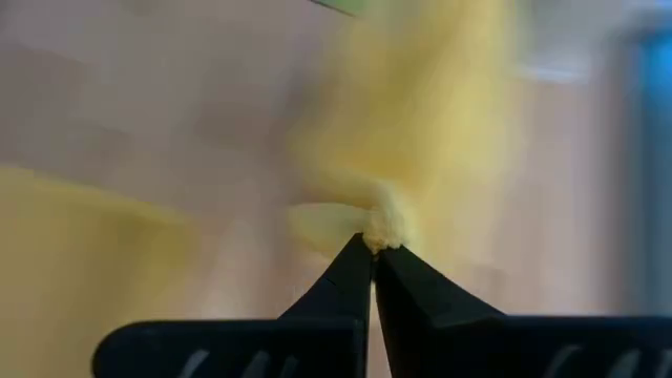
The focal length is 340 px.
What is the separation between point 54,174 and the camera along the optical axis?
0.290 meters

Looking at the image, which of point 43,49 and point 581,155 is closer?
point 43,49

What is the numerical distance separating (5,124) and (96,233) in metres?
0.121

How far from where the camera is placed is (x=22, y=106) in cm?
29.5

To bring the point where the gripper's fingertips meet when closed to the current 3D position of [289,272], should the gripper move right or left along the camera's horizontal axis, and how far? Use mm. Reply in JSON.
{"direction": "left", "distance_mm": 56}

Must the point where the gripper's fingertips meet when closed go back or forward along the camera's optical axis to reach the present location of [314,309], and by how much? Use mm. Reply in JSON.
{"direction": "back", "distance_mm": 48}

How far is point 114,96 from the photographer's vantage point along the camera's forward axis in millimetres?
315

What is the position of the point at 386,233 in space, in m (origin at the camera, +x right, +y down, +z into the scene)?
(0.015, 0.013, 0.104)

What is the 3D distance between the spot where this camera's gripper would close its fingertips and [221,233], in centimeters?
23.7

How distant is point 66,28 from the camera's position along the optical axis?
1.040 ft

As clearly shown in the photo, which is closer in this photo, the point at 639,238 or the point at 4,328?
the point at 4,328

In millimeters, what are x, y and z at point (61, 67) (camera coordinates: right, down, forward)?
(-254, -113, 309)

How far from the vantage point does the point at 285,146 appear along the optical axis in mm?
344

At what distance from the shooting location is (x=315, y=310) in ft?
0.199

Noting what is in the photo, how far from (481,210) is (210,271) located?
0.949ft

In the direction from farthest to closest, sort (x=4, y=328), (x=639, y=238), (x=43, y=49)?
(x=639, y=238), (x=43, y=49), (x=4, y=328)

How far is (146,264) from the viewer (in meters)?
0.293

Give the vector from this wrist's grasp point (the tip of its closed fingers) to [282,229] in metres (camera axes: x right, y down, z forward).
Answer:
(-0.063, 0.018, 0.218)

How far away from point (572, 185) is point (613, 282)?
4.90 inches

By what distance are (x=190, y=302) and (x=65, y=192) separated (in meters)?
0.143

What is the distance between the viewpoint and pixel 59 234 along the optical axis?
0.281 metres

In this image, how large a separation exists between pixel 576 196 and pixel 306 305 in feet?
1.535

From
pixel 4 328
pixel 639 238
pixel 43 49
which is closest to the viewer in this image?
pixel 4 328

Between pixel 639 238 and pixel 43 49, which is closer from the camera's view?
pixel 43 49

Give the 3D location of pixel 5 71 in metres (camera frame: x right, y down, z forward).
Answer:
(-0.292, -0.105, 0.297)

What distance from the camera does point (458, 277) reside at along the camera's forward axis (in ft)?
1.170

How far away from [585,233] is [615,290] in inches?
2.92
